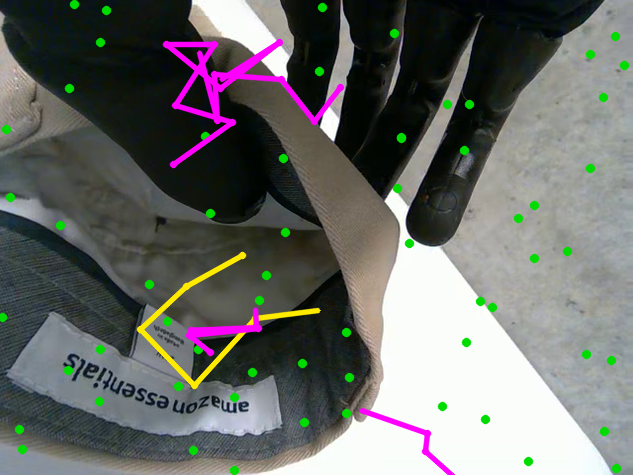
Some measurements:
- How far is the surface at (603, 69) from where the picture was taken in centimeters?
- 52.9 cm.
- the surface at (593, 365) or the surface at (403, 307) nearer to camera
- The surface at (403, 307).
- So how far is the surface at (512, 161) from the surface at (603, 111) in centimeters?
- 12.8 cm.
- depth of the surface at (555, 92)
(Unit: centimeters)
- 56.1 cm.
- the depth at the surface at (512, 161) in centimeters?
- 60.2 cm.
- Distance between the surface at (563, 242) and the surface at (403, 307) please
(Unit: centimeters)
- 31.4 cm.
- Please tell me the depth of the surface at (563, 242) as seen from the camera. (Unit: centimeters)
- 57.9 cm.
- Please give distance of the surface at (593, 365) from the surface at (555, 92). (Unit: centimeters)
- 40.8 cm.
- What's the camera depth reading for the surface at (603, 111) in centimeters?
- 53.4 cm.
